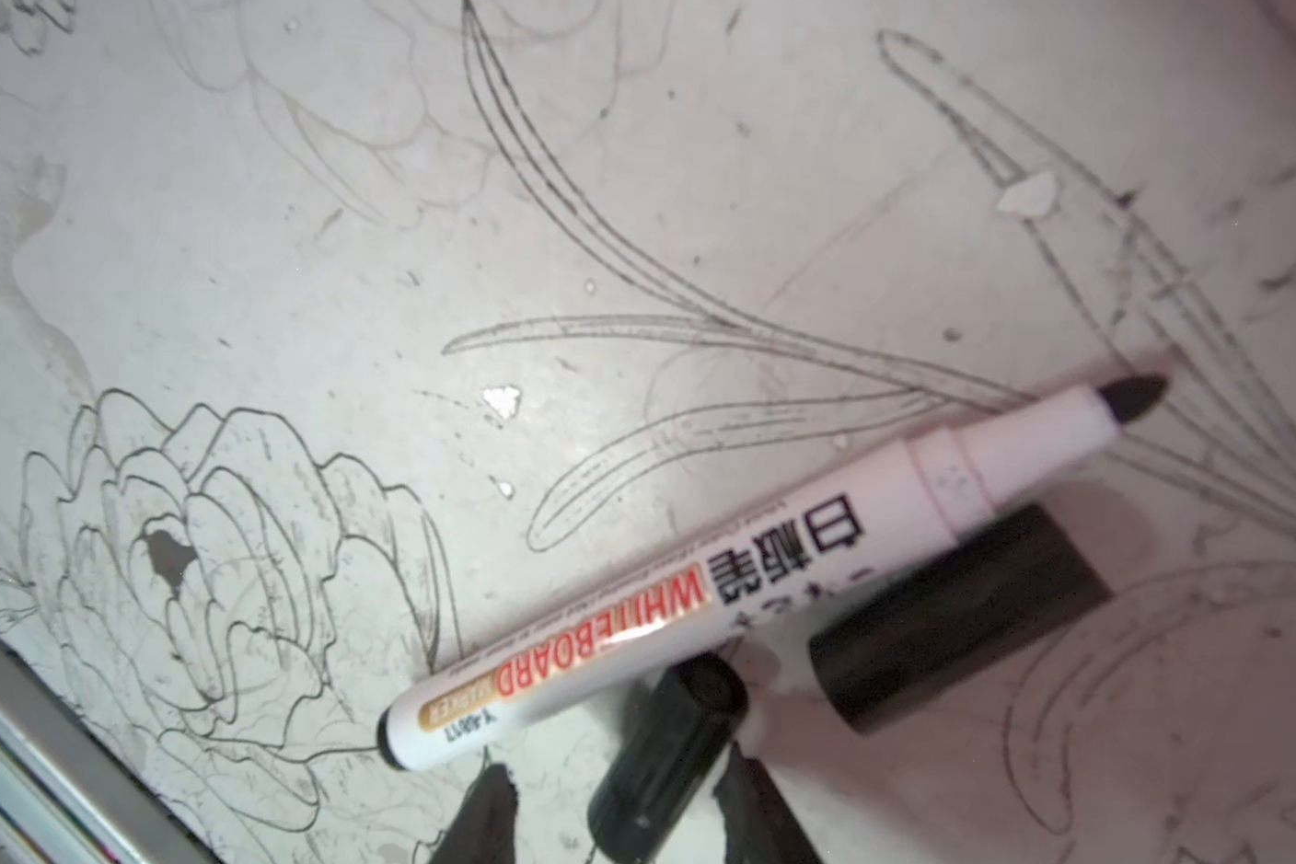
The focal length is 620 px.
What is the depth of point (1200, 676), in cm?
7.9
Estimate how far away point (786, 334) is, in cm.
8.4
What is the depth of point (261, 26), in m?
0.097
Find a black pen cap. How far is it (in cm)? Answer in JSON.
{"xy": [1012, 584], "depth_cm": 7.5}
